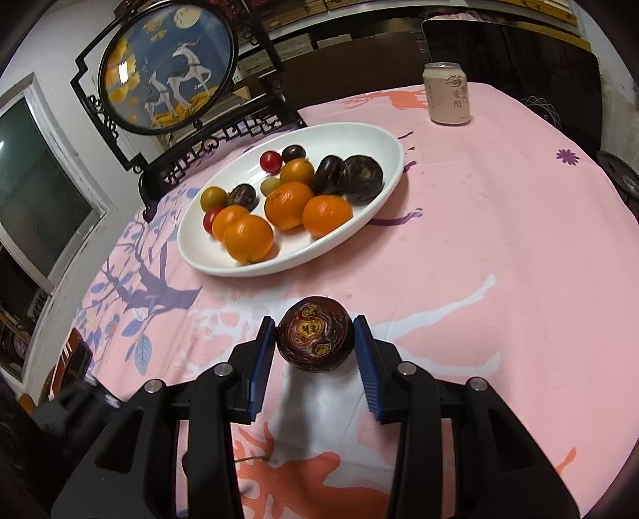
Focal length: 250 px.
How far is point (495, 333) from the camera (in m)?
0.109
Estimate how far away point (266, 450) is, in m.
0.113
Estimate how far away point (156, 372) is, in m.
0.175
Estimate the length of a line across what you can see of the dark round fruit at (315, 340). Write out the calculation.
Actual span ~ 3.9 cm
Edges: (315, 296), (315, 372)
Span in pixels = 372 - 296 = 76 px
